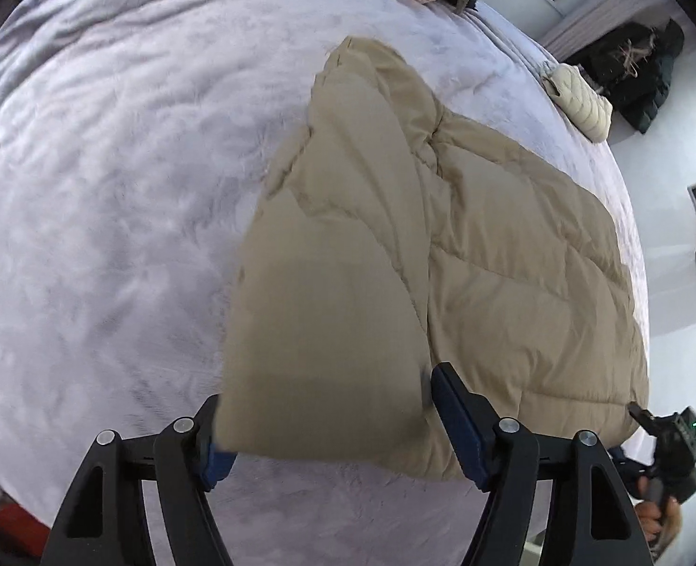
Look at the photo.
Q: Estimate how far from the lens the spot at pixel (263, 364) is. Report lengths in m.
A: 0.079 m.
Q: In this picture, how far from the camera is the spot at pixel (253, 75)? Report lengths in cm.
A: 20.6 cm.
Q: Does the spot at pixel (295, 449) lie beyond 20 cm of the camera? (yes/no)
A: No.
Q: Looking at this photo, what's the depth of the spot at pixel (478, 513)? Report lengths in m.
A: 0.155 m.
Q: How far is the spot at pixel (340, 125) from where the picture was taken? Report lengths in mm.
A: 119 mm.
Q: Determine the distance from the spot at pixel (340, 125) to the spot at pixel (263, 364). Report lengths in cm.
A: 10.5 cm.
